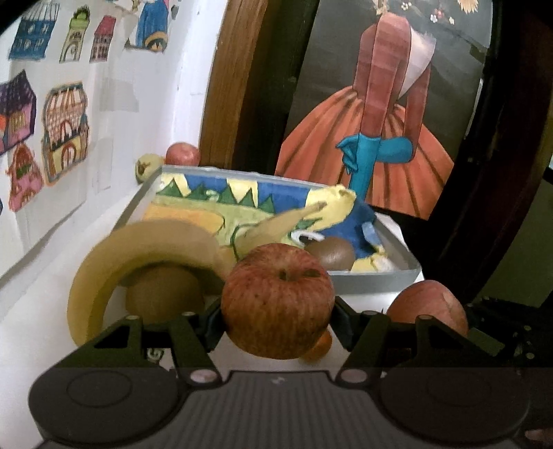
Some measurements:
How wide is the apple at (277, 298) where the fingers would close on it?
The true width of the apple at (277, 298) is 5.5 centimetres.
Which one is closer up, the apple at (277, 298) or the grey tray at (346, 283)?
In this photo, of the apple at (277, 298) and the grey tray at (346, 283), the one closer to the camera is the apple.
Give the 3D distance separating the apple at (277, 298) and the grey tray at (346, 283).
The apple at (277, 298) and the grey tray at (346, 283) sit about 16.3 centimetres from each other.
